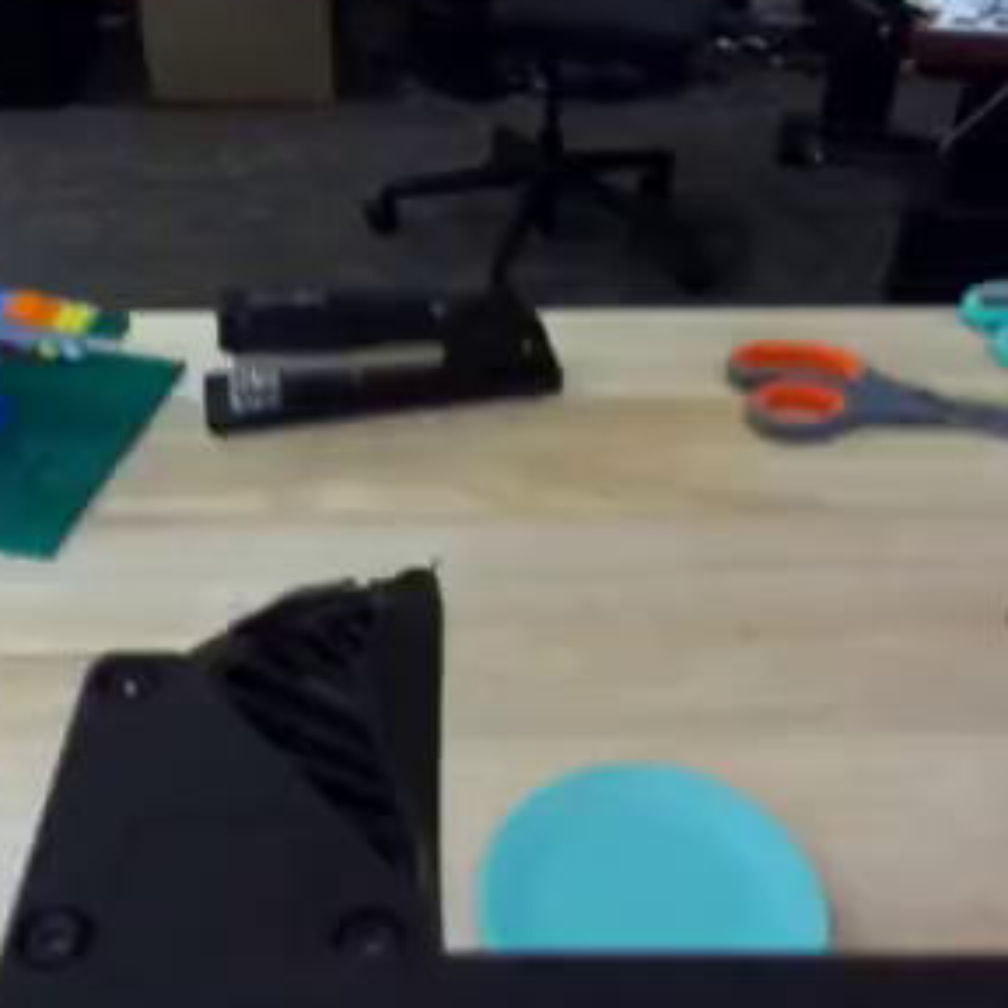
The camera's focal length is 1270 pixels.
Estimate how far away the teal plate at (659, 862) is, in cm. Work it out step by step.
Actual size ≈ 11.2 cm
Opposite edges: (484, 856), (810, 860)
Size in the image = √((810 − 484)² + (860 − 856)²) = 326 px
Depth = focal length × actual size / size in the image = 1270 × 11.2 / 326 = 43.6 cm
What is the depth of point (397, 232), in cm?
271.1
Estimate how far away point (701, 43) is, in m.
2.173
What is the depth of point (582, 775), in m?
0.468
